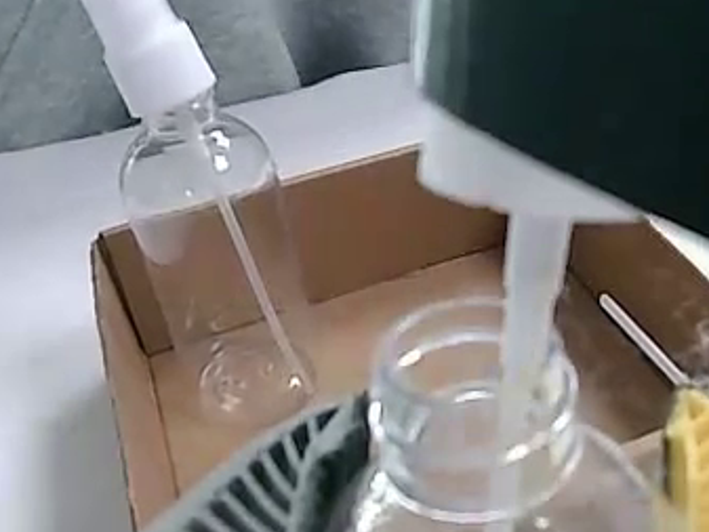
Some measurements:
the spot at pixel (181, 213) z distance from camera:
29 cm
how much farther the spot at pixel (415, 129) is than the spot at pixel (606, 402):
16 cm
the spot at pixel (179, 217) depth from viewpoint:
29 cm
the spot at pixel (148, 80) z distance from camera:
27 cm
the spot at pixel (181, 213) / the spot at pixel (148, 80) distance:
4 cm
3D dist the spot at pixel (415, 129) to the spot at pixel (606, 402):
20 cm
